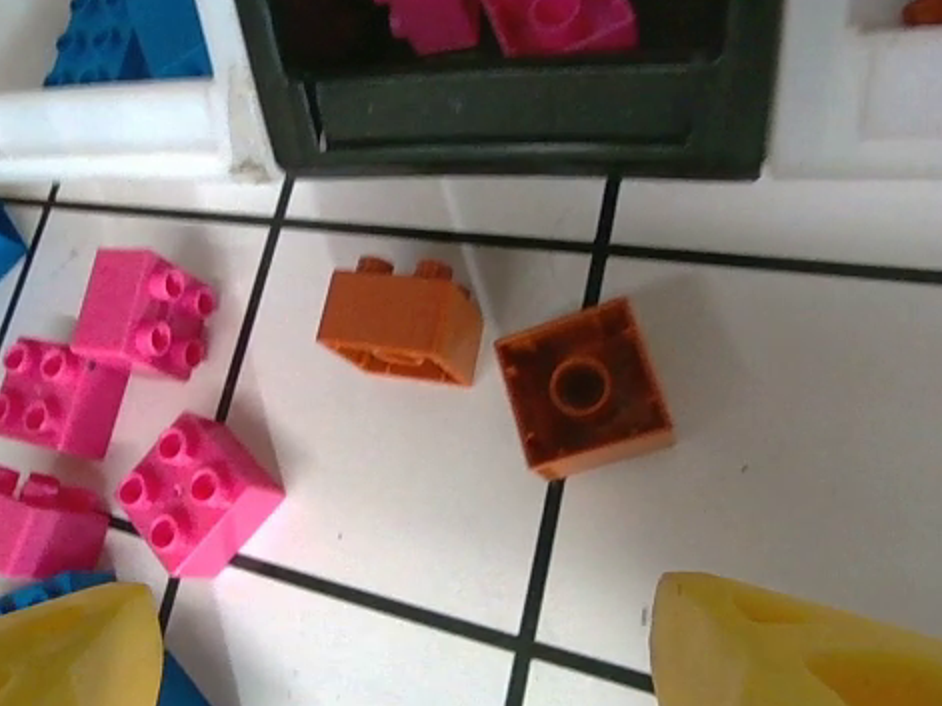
If you pan a magnifier downward starting at the photo's top edge, which of the magenta brick at (147, 311) or the pink lego at (199, 493) does it pass over first? Answer in JSON. -> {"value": "the magenta brick"}
If I exchange the positions of the pink lego at (199, 493) and the pink brick at (57, 401), which way does the pink lego at (199, 493) travel in this photo, left or right? Answer in JSON. -> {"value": "left"}
If you stood behind the lens, would the pink brick at (57, 401) be on your right compared to the pink lego at (199, 493)? Answer in JSON. -> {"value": "no"}
